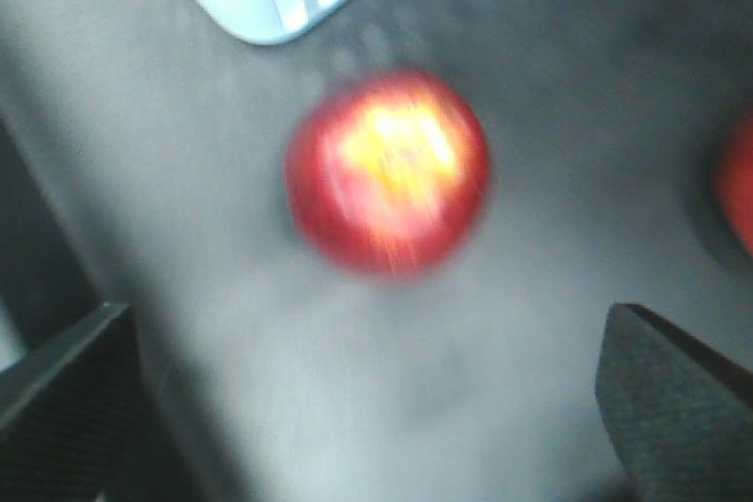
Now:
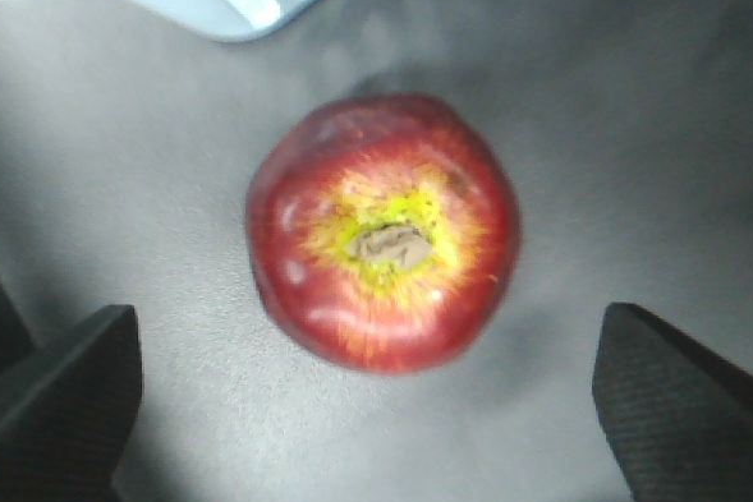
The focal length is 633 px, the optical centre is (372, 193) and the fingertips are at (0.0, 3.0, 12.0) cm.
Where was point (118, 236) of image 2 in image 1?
[173, 204]
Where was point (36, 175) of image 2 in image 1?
[102, 153]
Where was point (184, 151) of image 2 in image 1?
[226, 134]
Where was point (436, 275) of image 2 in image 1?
[438, 181]
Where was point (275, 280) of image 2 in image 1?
[321, 193]
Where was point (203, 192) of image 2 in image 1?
[243, 167]
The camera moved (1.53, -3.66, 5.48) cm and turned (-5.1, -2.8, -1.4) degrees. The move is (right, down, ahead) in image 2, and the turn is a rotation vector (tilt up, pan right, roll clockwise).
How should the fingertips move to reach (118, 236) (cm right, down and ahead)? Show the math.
Same point in image 1: (173, 204)
Lens distortion: small
Corrected for the turn = (173, 204) rotated by (5.1, 2.8, 1.4) degrees = (207, 143)
Shift in y = 143 - 236 = -93 px
Pixels from centre = 143 - 193 = -50 px
Depth = (focal length * move down - pixels from centre * move ahead) / shift = (633 * (-3.66) - (-50) * 5.48) / (-93) = (-2316.78 - (-274)) / (-93) = -2042.78 / (-93) = 22.0 cm
Right of the camera = (x - centre x) * depth / focal length = (118 - 372) * 22.0 / 633 = -8.8 cm
Down from the camera = (y - centre y) * depth / focal length = (236 - 193) * 22.0 / 633 = 1.5 cm
Offset = (right, down, depth) - fingertips = (-8.8, 1.5, 22.0) - (0.0, 3.0, 12.0) = (-8.8, -1.5, 10.0) cm
Between the fingers? no
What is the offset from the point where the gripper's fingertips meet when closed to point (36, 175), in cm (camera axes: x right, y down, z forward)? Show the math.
Same point in image 1: (102, 153)
Lens distortion: small
Corrected for the turn = (102, 153) rotated by (5.1, 2.8, 1.4) degrees = (137, 91)
Shift in x = 137 - 36 = 101 px
Pixels from centre = 137 - 372 = -235 px
Depth = (focal length * move right - pixels from centre * move ahead) / shift = (633 * 1.53 - (-235) * 5.48) / 101 = (968.49 - (-1287.8)) / 101 = 2256.29 / 101 = 22.3 cm
Right of the camera = (x - centre x) * depth / focal length = (36 - 372) * 22.3 / 633 = -11.8 cm
Down from the camera = (y - centre y) * depth / focal length = (175 - 193) * 22.3 / 633 = -0.6 cm
Offset = (right, down, depth) - fingertips = (-11.8, -0.6, 22.3) - (0.0, 3.0, 12.0) = (-11.8, -3.6, 10.3) cm
Between the fingers? no
